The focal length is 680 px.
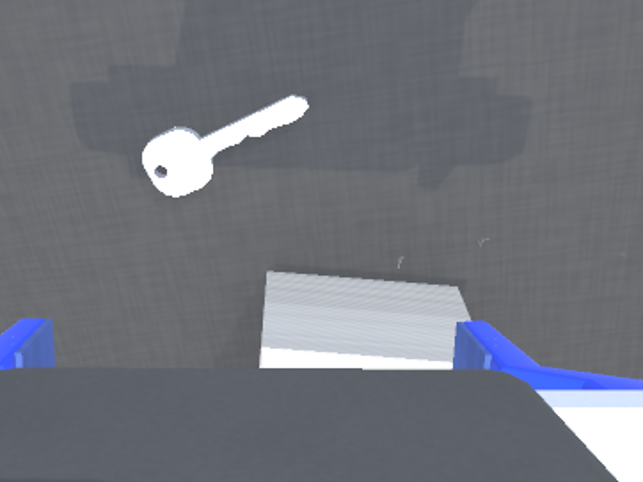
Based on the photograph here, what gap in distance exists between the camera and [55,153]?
0.192 meters

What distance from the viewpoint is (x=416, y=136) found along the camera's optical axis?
19.4 cm

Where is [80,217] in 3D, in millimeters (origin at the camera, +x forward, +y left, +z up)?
(201, 73, 7)

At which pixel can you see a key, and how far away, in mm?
(198, 150), 189 mm

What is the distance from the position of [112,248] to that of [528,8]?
0.136 m

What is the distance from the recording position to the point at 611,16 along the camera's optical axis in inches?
7.13

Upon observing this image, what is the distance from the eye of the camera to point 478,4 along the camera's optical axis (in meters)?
0.178

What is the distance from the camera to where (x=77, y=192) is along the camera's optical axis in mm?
197

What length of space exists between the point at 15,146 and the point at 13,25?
0.034 meters

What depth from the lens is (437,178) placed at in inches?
7.86

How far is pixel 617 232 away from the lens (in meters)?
0.210

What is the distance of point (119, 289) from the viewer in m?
0.213

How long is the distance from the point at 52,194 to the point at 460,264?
0.413 feet

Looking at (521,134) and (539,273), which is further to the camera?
(539,273)

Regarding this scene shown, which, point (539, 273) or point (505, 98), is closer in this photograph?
point (505, 98)

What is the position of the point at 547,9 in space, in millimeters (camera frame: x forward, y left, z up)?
(180, -58, 59)

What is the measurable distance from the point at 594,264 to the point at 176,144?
132 mm
